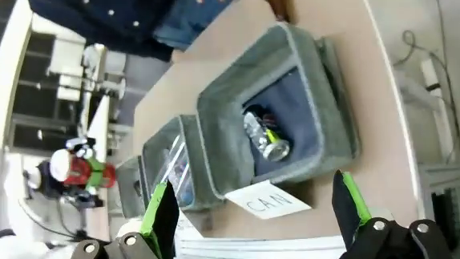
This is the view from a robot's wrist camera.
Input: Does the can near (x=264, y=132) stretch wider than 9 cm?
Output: No
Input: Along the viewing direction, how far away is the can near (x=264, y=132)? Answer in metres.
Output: Roughly 0.517 m
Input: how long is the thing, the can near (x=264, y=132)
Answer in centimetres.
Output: Roughly 11.8 cm
